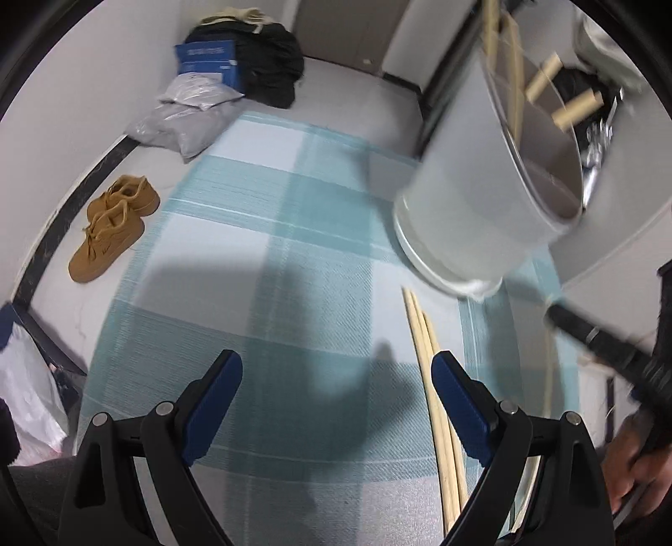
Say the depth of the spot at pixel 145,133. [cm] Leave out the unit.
62.5
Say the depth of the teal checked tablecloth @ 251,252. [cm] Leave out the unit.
15.6
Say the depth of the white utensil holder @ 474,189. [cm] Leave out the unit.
11.4
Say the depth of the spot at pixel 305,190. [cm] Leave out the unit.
19.5
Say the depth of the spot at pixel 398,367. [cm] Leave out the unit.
14.9
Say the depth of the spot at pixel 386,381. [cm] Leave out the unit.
14.3
